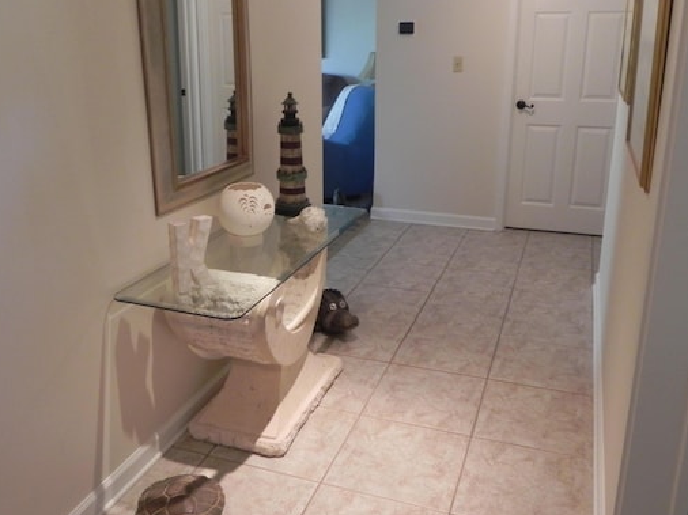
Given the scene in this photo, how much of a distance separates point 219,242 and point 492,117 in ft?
9.17

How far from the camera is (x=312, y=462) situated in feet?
7.37

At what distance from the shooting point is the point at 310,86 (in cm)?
306

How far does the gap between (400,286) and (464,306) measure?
1.38 ft

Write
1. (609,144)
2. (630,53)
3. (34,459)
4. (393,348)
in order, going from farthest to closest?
(609,144), (393,348), (630,53), (34,459)

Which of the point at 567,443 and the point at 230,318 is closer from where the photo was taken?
the point at 230,318

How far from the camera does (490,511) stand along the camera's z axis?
2.04 metres

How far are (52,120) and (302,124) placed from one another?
1342 mm

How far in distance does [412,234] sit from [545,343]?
175cm

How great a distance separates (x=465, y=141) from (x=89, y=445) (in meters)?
3.48

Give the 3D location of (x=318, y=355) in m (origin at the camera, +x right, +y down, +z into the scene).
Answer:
(-0.11, 0.43, 2.92)

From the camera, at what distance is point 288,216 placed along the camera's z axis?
2.65 m

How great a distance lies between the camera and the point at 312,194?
10.3ft

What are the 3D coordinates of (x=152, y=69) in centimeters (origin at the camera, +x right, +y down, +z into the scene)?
(-58, -57, 198)

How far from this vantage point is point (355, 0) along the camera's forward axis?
21.2 ft

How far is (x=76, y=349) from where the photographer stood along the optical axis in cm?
181

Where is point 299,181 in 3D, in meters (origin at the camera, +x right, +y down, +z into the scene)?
(-0.18, -0.30, 2.63)

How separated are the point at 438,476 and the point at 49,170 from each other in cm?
150

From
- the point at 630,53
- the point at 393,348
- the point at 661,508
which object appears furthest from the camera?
the point at 393,348

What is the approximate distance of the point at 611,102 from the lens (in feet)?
14.4

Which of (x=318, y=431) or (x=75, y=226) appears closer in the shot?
(x=75, y=226)

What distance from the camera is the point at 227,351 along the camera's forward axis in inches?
86.4
